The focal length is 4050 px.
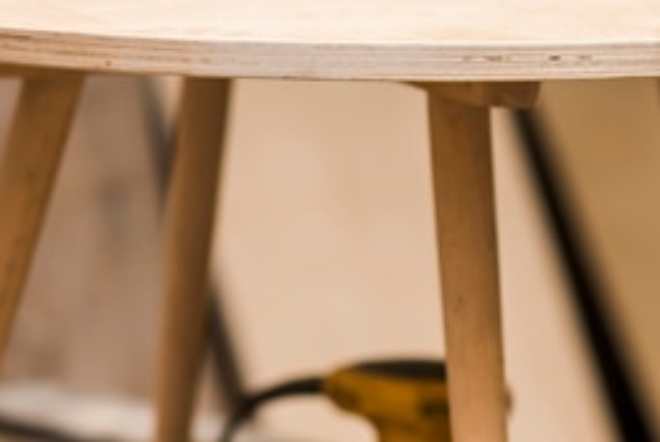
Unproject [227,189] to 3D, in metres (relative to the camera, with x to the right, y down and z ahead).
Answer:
(-0.13, -0.04, 5.12)

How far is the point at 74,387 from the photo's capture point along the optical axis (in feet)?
15.8

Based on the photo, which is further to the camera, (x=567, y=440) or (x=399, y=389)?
(x=567, y=440)

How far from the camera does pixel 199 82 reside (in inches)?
128

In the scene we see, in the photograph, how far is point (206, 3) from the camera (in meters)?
2.54

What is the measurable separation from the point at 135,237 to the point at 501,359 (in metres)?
2.54

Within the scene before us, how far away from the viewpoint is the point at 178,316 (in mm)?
3318

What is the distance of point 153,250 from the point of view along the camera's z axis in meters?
5.10

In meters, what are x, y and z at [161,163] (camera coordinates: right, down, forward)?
(-0.21, -0.07, 5.16)

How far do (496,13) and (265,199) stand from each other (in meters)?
2.68

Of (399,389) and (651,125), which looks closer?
(399,389)

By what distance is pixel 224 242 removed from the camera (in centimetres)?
511

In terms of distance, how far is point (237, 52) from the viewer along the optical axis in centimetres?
229

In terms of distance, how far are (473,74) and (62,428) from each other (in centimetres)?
194

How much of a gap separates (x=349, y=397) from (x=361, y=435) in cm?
190

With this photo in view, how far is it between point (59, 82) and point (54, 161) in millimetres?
57

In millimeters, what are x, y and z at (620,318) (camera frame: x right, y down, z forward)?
(390, 131, 5422)

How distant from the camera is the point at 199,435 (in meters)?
4.06

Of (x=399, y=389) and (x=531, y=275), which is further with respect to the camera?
(x=531, y=275)

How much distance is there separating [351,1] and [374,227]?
2.67 meters

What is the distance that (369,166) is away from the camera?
207 inches
